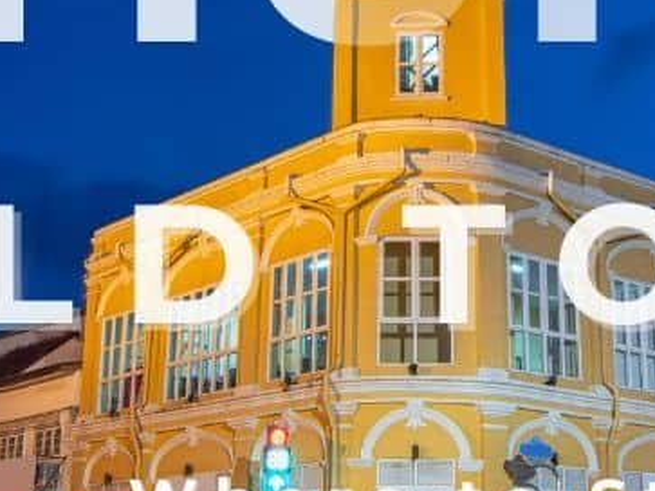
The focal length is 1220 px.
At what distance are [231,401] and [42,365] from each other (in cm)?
1740

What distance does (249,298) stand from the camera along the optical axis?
3156cm

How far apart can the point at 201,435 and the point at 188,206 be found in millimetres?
6216

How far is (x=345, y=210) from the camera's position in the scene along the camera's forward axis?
28.7 metres

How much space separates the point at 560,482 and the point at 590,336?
374cm

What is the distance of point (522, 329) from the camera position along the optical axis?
28.6m

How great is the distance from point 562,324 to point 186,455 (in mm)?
10594

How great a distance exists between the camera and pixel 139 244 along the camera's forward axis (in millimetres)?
35993

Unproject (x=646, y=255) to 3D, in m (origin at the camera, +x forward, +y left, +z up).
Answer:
(31.70, -8.44, -0.27)

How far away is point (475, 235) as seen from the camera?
28.1m

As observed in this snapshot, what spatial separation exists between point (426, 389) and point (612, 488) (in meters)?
5.82

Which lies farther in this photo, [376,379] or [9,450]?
[9,450]

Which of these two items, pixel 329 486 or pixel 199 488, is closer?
pixel 329 486

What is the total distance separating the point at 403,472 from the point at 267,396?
14.3 feet

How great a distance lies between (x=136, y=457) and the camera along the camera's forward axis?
35200 mm

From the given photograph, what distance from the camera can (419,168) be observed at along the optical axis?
27907 millimetres

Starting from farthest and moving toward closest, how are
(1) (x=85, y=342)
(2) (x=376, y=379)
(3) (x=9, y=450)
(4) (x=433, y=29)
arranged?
1. (3) (x=9, y=450)
2. (1) (x=85, y=342)
3. (4) (x=433, y=29)
4. (2) (x=376, y=379)

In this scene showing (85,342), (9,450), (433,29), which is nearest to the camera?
(433,29)

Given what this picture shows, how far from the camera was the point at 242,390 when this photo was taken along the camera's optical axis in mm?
30764

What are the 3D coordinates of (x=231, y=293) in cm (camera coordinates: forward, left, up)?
(3225, 243, -121)

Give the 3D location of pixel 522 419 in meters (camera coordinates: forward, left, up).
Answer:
(27.84, -4.46, -3.96)

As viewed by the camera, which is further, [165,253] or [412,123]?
[165,253]

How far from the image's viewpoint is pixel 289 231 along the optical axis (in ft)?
100
